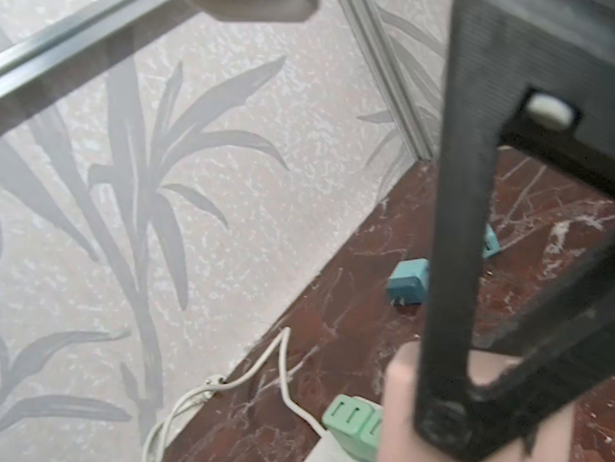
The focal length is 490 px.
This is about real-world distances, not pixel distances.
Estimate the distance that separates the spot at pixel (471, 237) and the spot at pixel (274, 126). 26.3 inches.
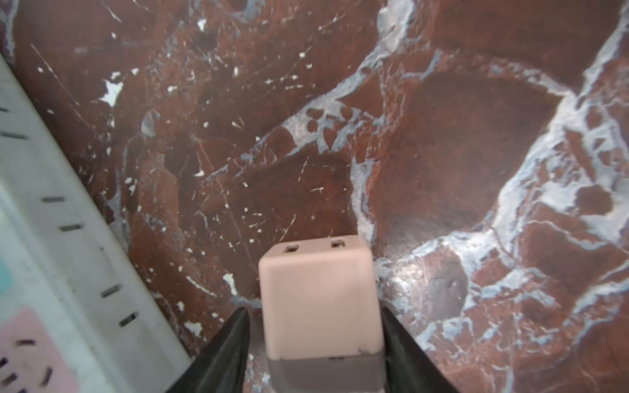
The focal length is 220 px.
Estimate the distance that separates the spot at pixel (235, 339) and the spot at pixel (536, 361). 5.0 inches.
